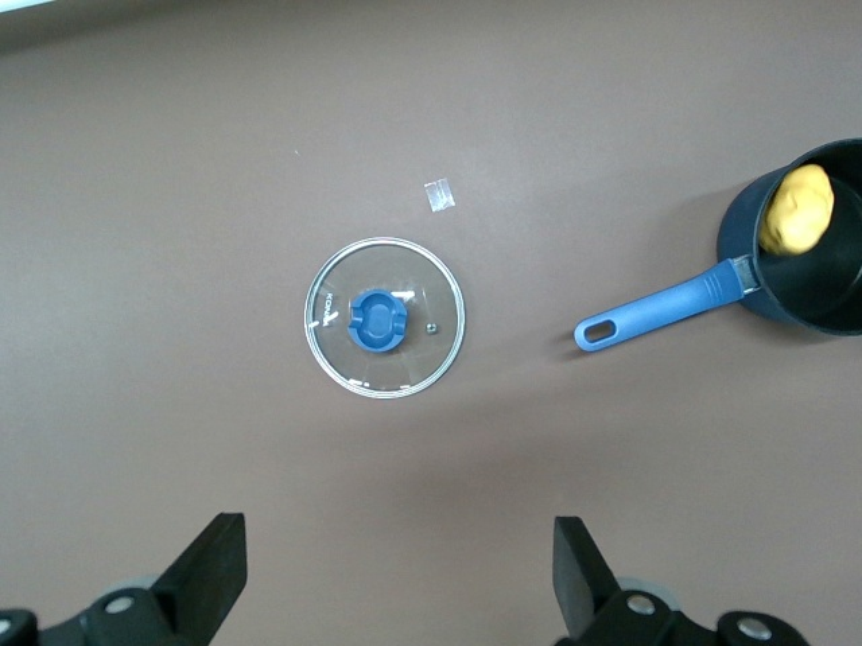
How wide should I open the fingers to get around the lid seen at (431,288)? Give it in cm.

17.3 centimeters, roughly.

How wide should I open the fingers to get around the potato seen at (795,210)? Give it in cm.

5.3 centimeters, roughly.

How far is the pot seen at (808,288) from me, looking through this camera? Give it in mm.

524 millimeters.

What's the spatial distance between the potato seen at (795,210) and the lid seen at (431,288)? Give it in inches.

I'd say 13.6 inches.

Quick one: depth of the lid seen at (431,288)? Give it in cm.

55.3 centimeters, roughly.

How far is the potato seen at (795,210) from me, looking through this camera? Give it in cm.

Depth: 46.4 centimeters.

